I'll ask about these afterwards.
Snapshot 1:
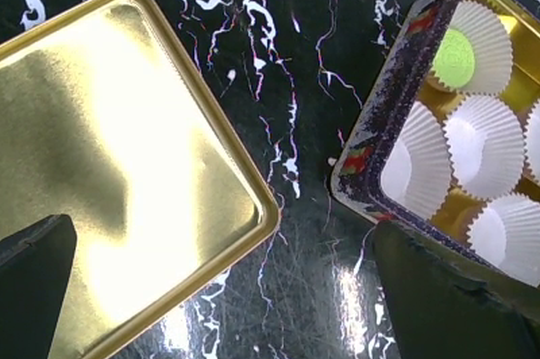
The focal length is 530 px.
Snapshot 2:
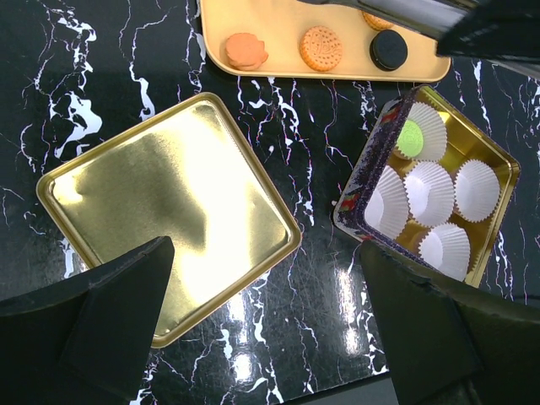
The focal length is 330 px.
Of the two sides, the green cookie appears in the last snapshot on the right.
